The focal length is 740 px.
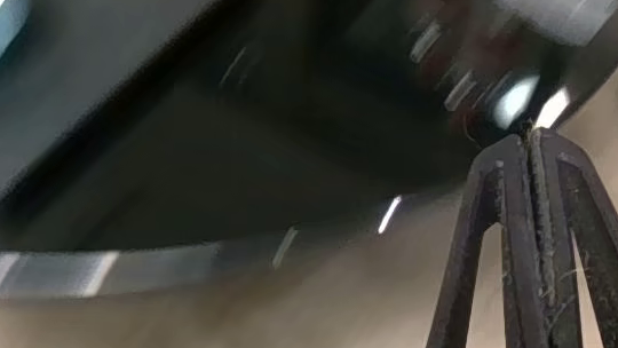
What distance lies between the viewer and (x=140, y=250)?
1.378ft

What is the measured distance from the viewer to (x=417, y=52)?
0.516 metres

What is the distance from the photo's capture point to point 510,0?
0.547 m

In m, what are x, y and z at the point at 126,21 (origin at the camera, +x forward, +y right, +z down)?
(0.511, -0.114, -0.098)

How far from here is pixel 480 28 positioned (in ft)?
1.741

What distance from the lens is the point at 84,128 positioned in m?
0.470

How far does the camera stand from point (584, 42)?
521 millimetres

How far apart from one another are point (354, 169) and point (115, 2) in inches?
7.75

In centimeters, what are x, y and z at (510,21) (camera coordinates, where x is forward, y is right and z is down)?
(53.6, 15.1, -11.5)

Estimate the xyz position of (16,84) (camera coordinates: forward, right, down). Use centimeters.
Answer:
(48.0, -16.7, -5.2)

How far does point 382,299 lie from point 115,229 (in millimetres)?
524

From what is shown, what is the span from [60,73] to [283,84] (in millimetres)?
131

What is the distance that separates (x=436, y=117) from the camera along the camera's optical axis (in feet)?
1.579

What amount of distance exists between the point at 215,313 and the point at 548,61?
0.522 metres

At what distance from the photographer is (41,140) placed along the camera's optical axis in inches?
18.01

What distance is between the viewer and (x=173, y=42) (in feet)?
1.654
